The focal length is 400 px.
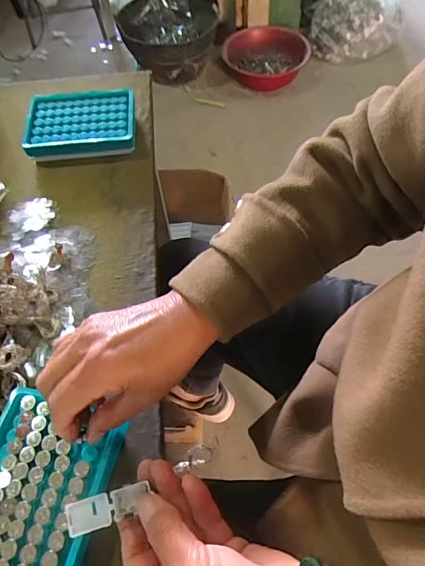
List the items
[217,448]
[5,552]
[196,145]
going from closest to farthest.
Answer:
[5,552], [217,448], [196,145]

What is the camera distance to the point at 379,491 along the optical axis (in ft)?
0.61

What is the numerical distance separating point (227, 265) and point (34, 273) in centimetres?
21.4

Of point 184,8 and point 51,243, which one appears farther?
point 184,8

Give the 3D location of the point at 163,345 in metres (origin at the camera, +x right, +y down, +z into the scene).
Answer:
(-0.033, 0.043, 0.272)

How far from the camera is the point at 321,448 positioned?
0.35m

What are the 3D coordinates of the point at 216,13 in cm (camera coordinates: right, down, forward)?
(1.6, -112.3, 170.5)

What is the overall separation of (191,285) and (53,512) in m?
0.18

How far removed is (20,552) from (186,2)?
1.95 meters

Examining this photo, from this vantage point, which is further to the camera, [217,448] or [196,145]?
[196,145]

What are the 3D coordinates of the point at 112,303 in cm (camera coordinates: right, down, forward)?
(-9.7, 2.0, 39.1)

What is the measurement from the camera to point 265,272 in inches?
11.60

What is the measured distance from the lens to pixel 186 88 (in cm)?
170.3

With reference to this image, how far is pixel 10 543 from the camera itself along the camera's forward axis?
0.27 meters

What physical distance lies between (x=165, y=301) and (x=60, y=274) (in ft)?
0.54

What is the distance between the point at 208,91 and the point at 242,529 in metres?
1.71

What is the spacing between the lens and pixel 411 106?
257 millimetres

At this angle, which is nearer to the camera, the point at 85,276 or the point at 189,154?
the point at 85,276

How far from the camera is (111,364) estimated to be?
0.26m

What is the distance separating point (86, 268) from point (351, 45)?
5.813ft

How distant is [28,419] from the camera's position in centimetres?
30.9

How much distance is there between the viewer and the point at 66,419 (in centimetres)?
26.6

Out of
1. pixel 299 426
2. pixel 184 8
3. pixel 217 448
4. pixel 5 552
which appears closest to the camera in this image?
pixel 5 552
